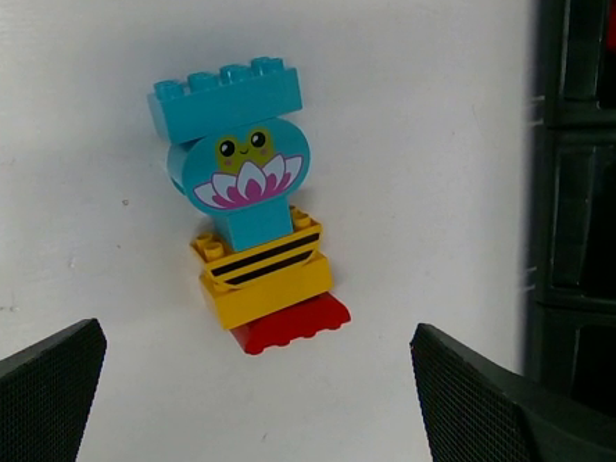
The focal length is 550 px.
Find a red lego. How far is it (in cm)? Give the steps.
Pixel: (301, 321)
Edges: (241, 345), (342, 306)
Apparent size = sqrt((342 - 241)^2 + (345 - 306)^2) = 108 px
Real size: about 5.9 cm
Distance from the camera = focal length * real size / apparent size = 550 * 5.9 / 108 = 30.0 cm
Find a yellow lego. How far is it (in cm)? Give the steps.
Pixel: (265, 279)
Edges: (201, 286), (318, 250)
Apparent size = sqrt((318 - 201)^2 + (286 - 250)^2) = 122 px
Real size: about 6.2 cm
Distance from the camera = focal length * real size / apparent size = 550 * 6.2 / 122 = 28.0 cm
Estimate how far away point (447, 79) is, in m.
0.31
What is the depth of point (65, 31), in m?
0.23
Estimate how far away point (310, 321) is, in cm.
29.0
